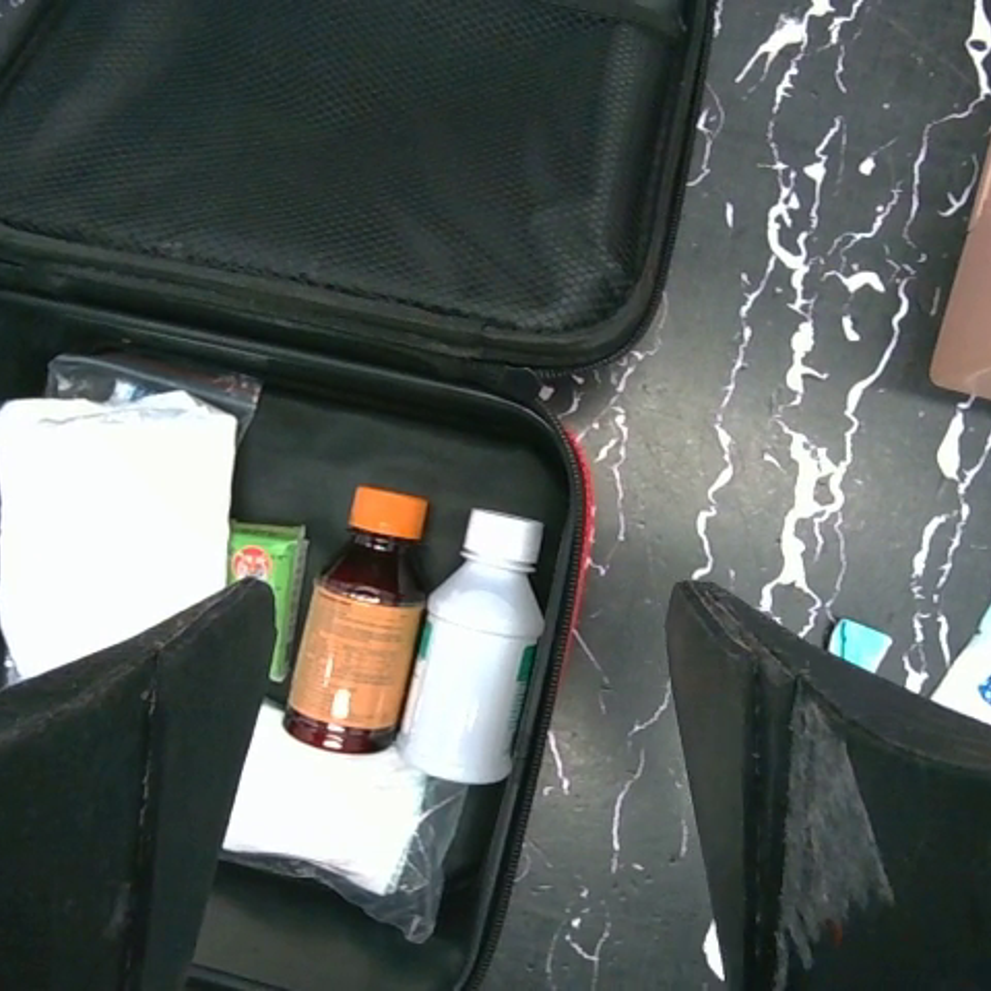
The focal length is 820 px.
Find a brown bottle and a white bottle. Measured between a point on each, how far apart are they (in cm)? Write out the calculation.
Brown bottle: at (368, 603), depth ≈ 30.3 cm
White bottle: at (486, 620), depth ≈ 30.0 cm
Offset in the image plane ≈ 4.4 cm
Depth offset = 30.3 - 30.0 = 0.3 cm
Total distance = √(offset in the image plane² + depth offset²) = √(4.4² + 0.3²) = 4.4 cm
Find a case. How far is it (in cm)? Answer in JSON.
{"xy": [399, 211], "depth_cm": 27.1}
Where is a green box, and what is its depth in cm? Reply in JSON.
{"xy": [261, 552], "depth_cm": 32.6}
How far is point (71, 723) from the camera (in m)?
0.080
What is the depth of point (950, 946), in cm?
6.3
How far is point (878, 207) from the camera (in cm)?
33.5
